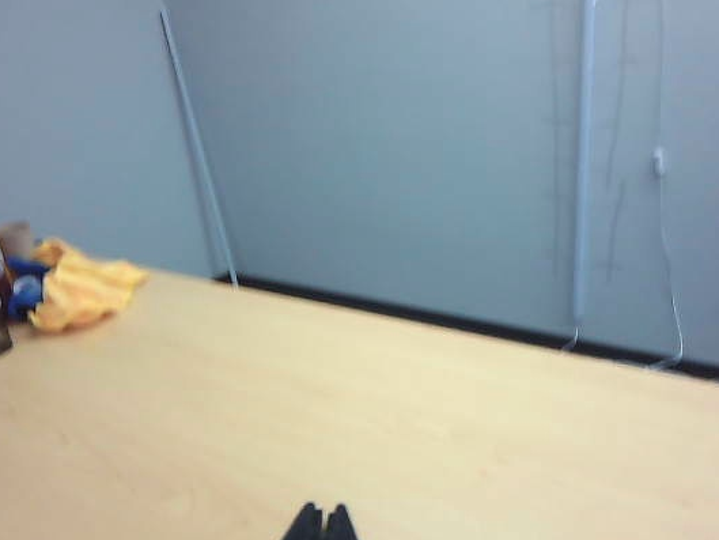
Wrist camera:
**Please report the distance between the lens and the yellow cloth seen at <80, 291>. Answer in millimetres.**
about 961 millimetres

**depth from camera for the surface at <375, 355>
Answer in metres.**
about 0.785 metres

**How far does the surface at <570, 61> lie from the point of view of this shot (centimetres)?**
about 179.9 centimetres

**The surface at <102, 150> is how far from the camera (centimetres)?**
about 246.6 centimetres

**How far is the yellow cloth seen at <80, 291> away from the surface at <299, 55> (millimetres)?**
about 1599 millimetres

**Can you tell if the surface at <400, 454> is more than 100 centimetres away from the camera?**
no

